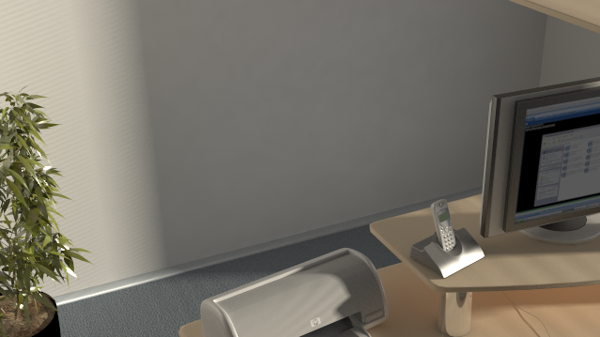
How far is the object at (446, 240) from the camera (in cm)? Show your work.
Edges: (432, 203), (475, 261)
Actual size ~ 17.8 cm
Size in pixels = sqrt((475 - 432)**2 + (261 - 203)**2) = 72 px
Focal length ~ 830 px
Distance from the camera = focal length * actual size / size in pixels = 830 * 17.8 / 72 = 205.2 cm
